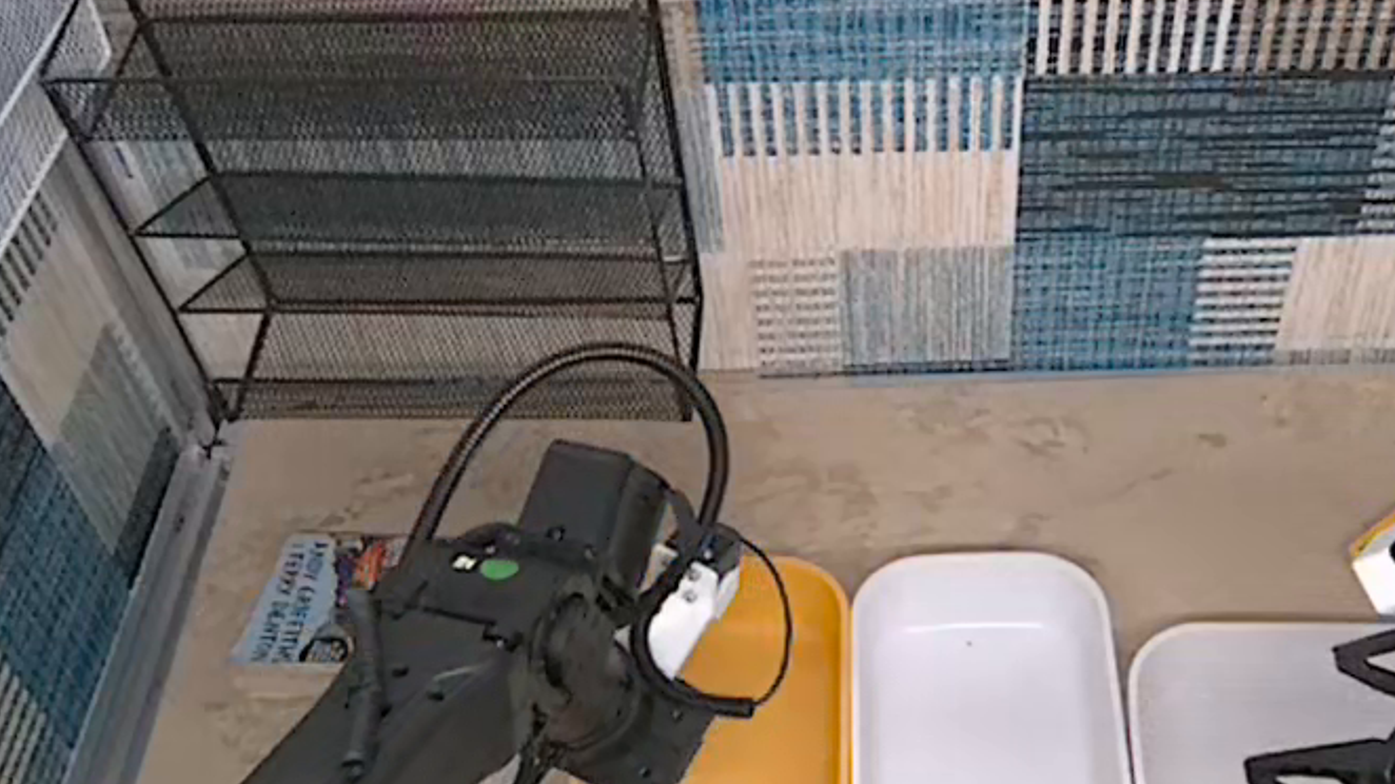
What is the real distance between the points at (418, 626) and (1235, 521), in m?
0.693
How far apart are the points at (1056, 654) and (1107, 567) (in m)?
0.088
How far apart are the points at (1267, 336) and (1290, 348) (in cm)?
2.3
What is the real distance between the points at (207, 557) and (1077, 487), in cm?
63.0
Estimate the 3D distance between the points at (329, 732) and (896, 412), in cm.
71.5
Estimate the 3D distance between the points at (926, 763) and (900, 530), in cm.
19.7
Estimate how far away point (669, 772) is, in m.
0.791
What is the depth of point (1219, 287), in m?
1.228
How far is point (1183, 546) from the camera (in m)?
1.119
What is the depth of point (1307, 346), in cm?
127.4
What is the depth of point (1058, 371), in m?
1.280
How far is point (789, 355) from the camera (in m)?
1.258
